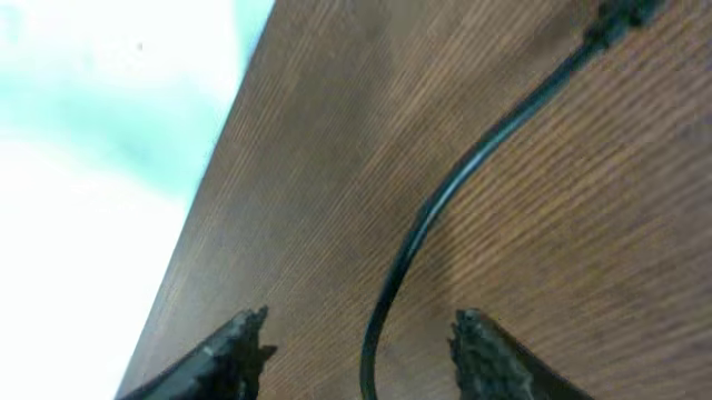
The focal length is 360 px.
If you measured straight from the point at [345, 365] to the point at [191, 191] with a ruler, what would you get in cm? No need to be exact.
Answer:
~15 centimetres
If you measured straight from the point at [674, 126] to the point at [248, 201] with a ruler, what would you get in cm? No need to be exact.
Answer:
~19 centimetres
If you measured straight from the point at [209, 76] to the point at [154, 170] with a ruler, what would you get in cm? No need to be exact.
Answer:
~7 centimetres
Quick sanity check: the point at [209, 76] more than 10 centimetres out from the camera?
Answer:
Yes
How far is the point at [571, 31] from where the picture was taken in cm? No need to be exact.
Answer:
~10 centimetres
Which one is deeper in the image, the point at [248, 201] or the point at [345, 365]?
Answer:
The point at [248, 201]
the point at [674, 126] vs the point at [191, 191], which is further away
Answer:
The point at [191, 191]
